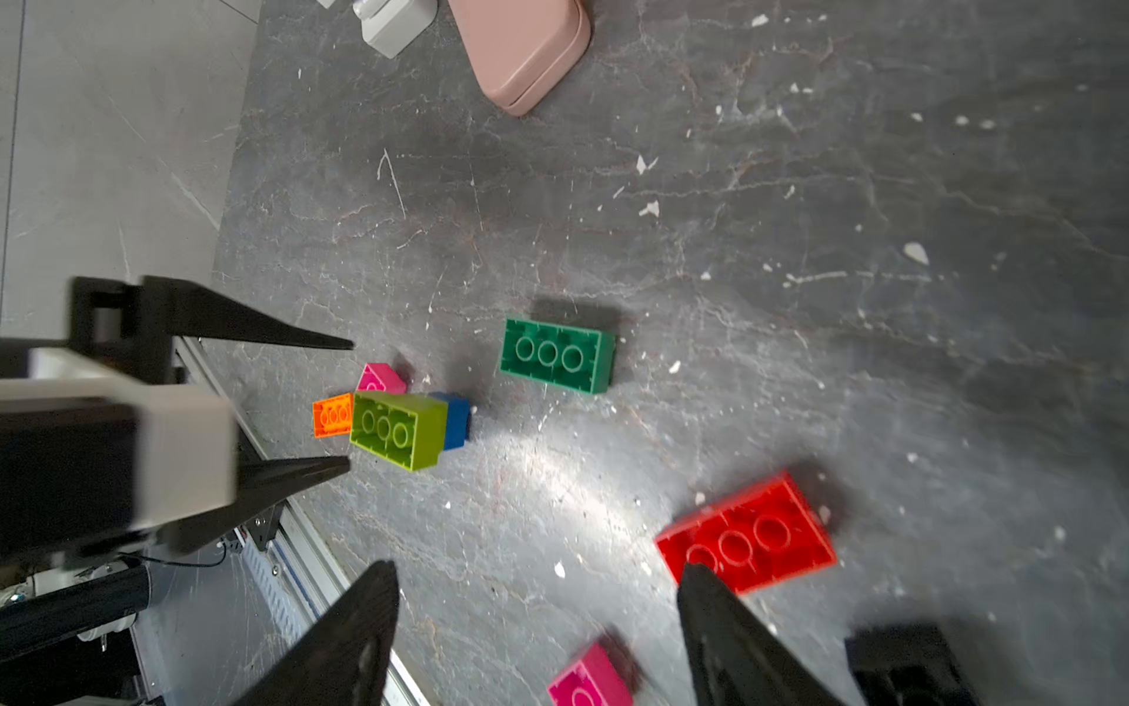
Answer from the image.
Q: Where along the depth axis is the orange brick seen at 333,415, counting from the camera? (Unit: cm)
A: 37.0 cm
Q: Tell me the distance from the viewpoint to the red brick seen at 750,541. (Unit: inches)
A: 6.8 in
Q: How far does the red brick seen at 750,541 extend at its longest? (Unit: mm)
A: 68 mm
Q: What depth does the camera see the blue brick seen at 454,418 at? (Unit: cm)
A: 27.3 cm
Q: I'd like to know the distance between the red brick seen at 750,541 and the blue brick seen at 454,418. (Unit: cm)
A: 18.5 cm
